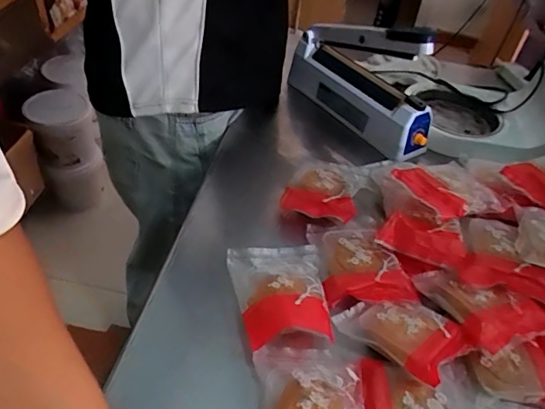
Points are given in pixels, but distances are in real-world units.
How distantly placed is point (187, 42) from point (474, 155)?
0.46m

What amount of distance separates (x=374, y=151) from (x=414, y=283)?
276 mm

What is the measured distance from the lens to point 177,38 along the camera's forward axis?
61.7 centimetres

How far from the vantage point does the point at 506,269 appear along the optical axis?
0.53 metres

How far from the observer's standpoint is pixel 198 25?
60.4 cm

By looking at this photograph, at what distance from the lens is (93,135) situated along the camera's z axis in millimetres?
1463

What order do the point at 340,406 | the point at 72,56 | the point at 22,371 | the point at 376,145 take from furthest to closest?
the point at 72,56
the point at 376,145
the point at 340,406
the point at 22,371

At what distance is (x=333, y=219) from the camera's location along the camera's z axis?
0.59 m

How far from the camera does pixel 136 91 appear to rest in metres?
0.66

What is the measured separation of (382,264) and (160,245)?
1.503 feet

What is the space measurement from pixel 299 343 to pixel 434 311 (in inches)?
5.96

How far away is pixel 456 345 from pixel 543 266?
0.533ft

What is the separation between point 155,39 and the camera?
0.62m

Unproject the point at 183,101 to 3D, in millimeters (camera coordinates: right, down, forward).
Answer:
(-128, -148, 667)

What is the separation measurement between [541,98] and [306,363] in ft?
2.01

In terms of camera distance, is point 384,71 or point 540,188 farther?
point 384,71

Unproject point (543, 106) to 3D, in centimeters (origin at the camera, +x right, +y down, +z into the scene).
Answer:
(43.6, -15.7, 74.4)

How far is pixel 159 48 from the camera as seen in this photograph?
2.065 ft

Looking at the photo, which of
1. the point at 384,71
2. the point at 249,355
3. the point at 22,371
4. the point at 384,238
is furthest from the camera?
the point at 384,71

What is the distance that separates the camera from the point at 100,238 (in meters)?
1.70

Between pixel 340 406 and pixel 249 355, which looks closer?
pixel 340 406

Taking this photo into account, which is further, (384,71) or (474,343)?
(384,71)

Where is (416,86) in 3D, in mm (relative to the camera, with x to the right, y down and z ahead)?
(271, -223, 874)
